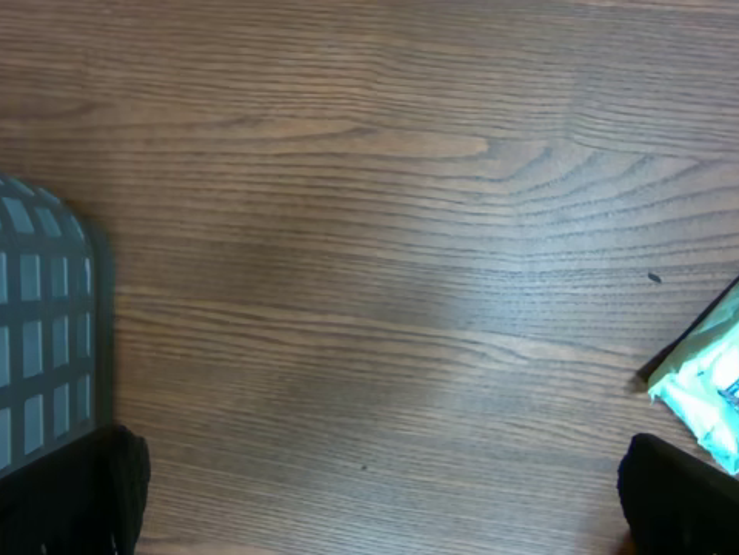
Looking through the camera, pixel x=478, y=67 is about 12.4 in away.
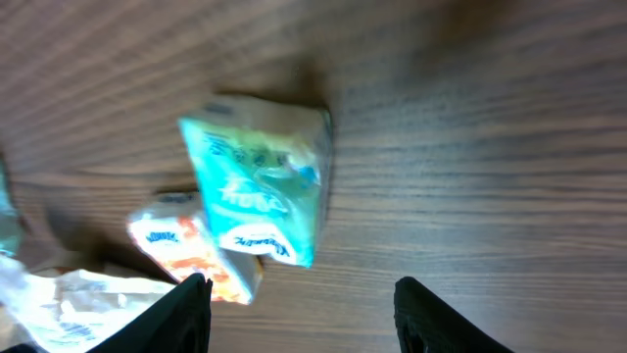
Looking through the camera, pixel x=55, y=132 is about 7.0 in away.
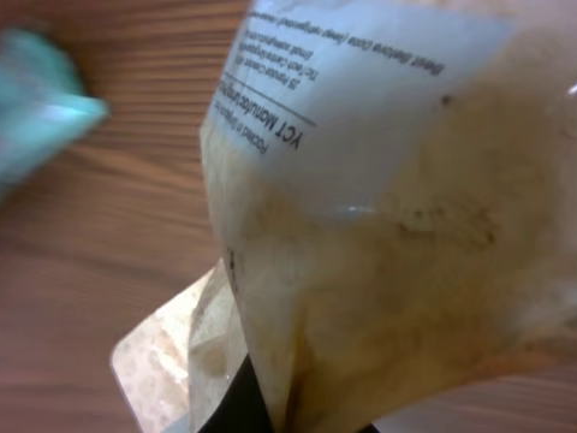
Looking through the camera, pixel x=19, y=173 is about 10.7 in away.
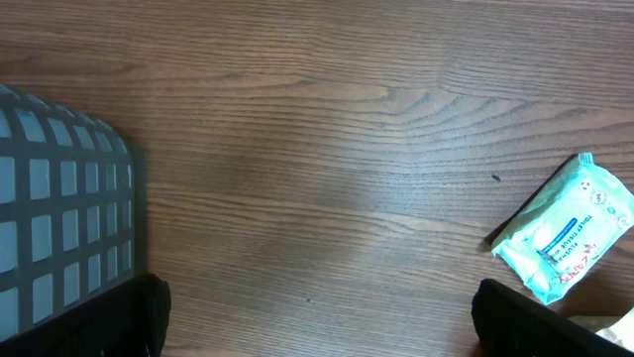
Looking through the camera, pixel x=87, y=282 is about 9.2 in away.
